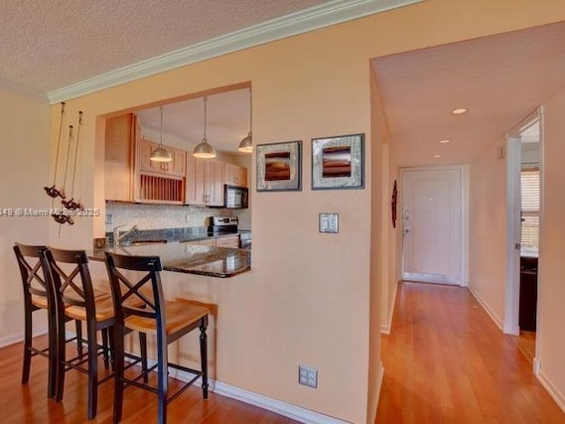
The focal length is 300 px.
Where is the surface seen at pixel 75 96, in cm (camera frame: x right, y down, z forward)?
(-195, -109, 281)

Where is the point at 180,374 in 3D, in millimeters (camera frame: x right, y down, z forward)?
(-771, 1228, 2249)

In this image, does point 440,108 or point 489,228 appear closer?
point 440,108

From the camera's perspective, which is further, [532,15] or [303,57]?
[303,57]

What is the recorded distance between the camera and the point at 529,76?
182 centimetres

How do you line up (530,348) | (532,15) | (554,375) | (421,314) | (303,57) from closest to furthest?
1. (532,15)
2. (303,57)
3. (554,375)
4. (530,348)
5. (421,314)

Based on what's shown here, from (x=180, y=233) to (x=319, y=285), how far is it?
355 centimetres

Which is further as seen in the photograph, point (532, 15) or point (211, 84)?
point (211, 84)

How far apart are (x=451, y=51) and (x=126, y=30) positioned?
6.25 feet

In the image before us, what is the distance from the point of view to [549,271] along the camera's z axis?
2206 millimetres

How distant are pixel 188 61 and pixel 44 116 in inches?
74.8

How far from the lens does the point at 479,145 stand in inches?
145

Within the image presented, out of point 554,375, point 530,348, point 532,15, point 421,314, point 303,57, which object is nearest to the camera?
point 532,15

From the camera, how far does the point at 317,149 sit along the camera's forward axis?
1.73 m

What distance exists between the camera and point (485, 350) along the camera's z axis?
280 centimetres

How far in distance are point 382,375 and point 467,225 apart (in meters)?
3.79

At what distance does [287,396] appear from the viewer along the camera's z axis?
6.09ft

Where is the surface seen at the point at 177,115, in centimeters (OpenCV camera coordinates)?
(-122, -112, 346)

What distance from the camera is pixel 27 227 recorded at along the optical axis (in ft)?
9.44

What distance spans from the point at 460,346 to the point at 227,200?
3.93 metres

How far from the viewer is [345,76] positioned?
1.67 meters

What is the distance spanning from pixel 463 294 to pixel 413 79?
4061 millimetres

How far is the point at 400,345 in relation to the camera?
9.48 feet
